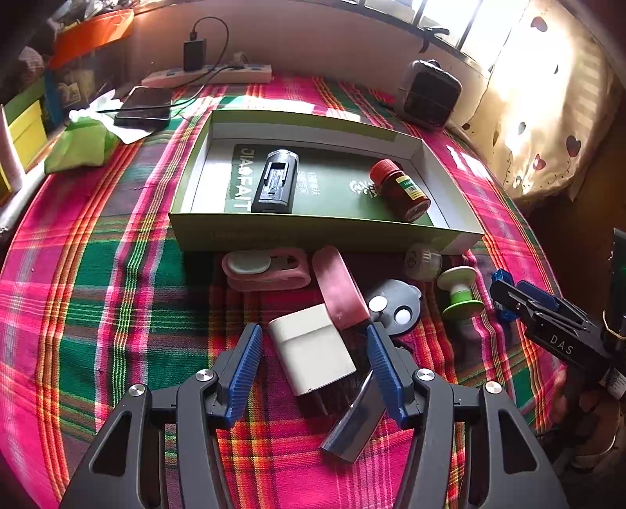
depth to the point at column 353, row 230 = 14.6 cm
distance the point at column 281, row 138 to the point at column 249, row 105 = 11.7 cm
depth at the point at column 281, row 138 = 22.5 cm
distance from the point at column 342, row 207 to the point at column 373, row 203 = 3.4 cm
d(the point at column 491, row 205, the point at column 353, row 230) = 29.5 cm
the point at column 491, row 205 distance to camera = 28.7 cm
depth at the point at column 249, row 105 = 27.3 cm
